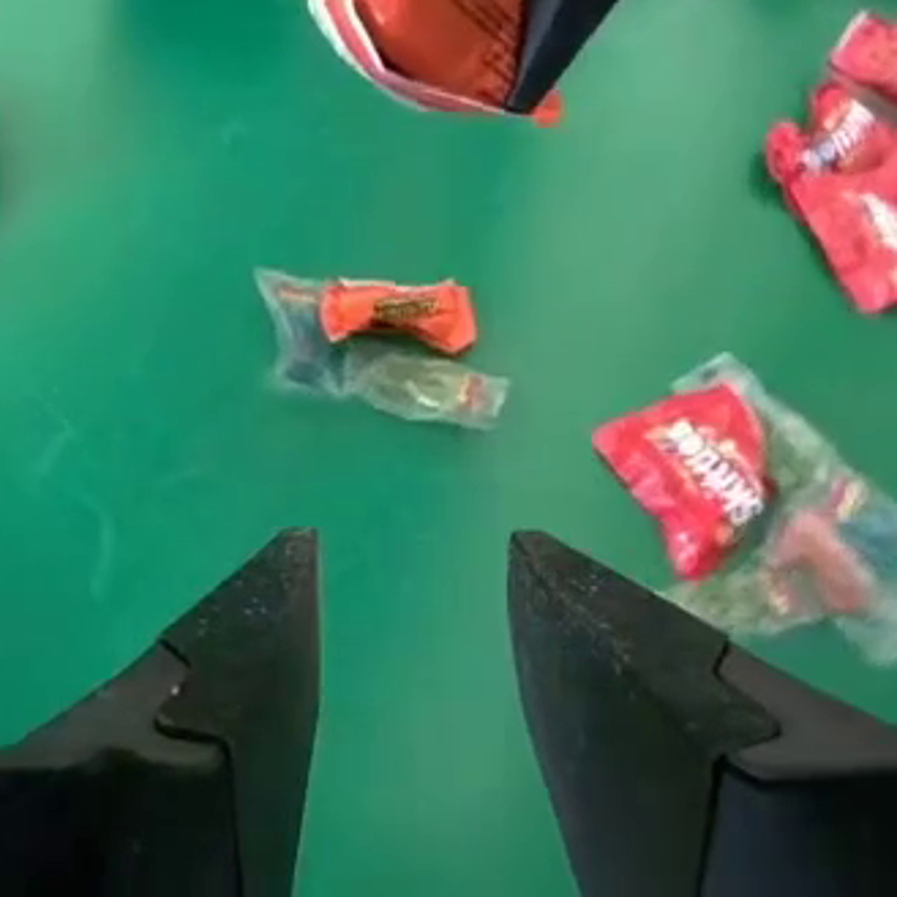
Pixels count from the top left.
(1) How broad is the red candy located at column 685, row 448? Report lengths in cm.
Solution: 6.4 centimeters
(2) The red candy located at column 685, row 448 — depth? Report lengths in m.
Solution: 0.402 meters
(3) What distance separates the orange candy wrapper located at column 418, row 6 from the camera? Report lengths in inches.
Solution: 6.9 inches
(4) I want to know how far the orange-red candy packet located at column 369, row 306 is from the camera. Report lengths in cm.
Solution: 41.5 centimeters
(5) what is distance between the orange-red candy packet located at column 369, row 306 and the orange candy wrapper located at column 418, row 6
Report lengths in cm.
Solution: 24.3 centimeters
